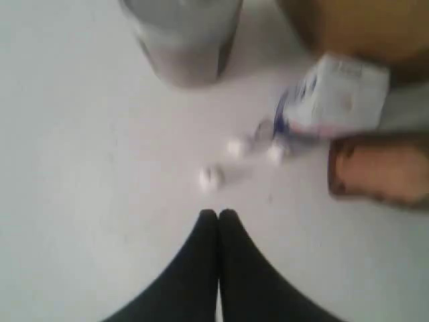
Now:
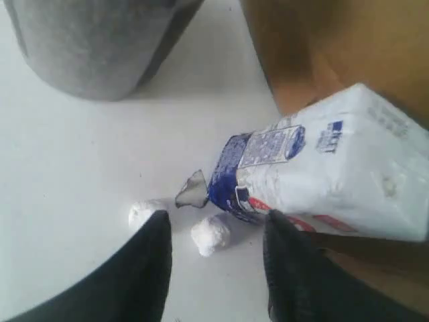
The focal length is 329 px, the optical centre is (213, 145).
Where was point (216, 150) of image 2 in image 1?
[275, 101]
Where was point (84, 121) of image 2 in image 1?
[193, 101]
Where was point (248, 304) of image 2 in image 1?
[313, 193]
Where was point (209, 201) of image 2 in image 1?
[276, 134]
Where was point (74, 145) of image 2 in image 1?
[191, 116]
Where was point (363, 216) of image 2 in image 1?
[335, 119]
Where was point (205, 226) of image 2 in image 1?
[274, 148]
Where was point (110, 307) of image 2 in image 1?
on the gripper
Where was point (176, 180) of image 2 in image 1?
[252, 124]
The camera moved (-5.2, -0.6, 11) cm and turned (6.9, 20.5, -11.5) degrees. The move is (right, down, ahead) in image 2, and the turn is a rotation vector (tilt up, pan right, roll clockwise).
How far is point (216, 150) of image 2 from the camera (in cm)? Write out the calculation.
Same point in image 1: (275, 101)
Lens distortion: small
Corrected for the turn = (275, 101) rotated by (-6.9, -20.5, 11.5) degrees = (160, 142)
Shift in x = 160 - 216 = -56 px
Pixels from centre = 160 - 213 = -53 px
Depth = (focal length * move right - pixels from centre * move ahead) / shift = (329 * (-5.2) - (-53) * 11) / (-56) = (-1710.8 - (-583)) / (-56) = -1127.8 / (-56) = 20.1 cm
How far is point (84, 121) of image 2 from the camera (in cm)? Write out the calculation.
Same point in image 1: (193, 101)
Lens distortion: small
Corrected for the turn = (193, 101) rotated by (-6.9, -20.5, 11.5) degrees = (74, 123)
Shift in x = 74 - 84 = -10 px
Pixels from centre = 74 - 213 = -139 px
Depth = (focal length * move right - pixels from centre * move ahead) / shift = (329 * (-5.2) - (-139) * 11) / (-10) = (-1710.8 - (-1529)) / (-10) = -181.8 / (-10) = 18.2 cm
